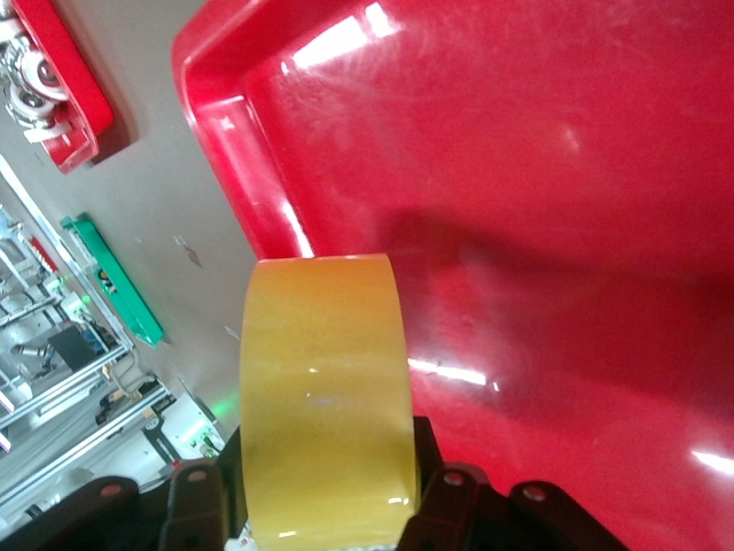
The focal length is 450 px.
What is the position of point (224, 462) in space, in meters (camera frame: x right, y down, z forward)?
(-0.042, 0.053, 0.126)

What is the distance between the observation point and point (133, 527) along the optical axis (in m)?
0.104

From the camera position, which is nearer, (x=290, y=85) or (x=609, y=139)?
(x=609, y=139)

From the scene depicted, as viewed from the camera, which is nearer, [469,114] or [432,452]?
[432,452]

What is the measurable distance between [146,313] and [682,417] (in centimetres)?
100.9

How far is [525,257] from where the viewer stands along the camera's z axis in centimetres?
17.0

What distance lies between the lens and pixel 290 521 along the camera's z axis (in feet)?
0.400

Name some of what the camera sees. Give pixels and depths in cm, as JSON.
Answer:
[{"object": "roll", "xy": [328, 395], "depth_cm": 12.5}]

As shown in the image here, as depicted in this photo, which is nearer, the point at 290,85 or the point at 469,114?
the point at 469,114

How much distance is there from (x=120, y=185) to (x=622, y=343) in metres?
0.588

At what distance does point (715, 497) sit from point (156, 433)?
123.1 cm

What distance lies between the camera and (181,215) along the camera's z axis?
1.468 ft

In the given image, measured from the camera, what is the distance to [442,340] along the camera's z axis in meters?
0.237

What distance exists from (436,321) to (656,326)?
0.105 metres

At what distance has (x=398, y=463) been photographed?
0.124 meters

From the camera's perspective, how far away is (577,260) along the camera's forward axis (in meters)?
0.155

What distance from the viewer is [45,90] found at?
39.8 cm

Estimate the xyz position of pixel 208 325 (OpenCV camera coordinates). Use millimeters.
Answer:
(-230, 68, 629)
